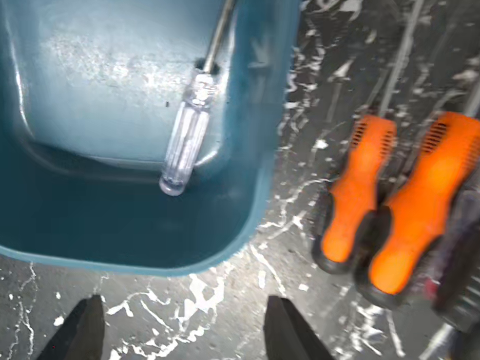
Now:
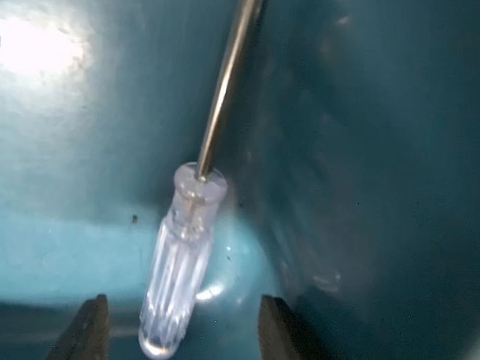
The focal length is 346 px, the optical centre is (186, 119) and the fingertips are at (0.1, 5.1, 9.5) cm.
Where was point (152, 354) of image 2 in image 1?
[166, 190]
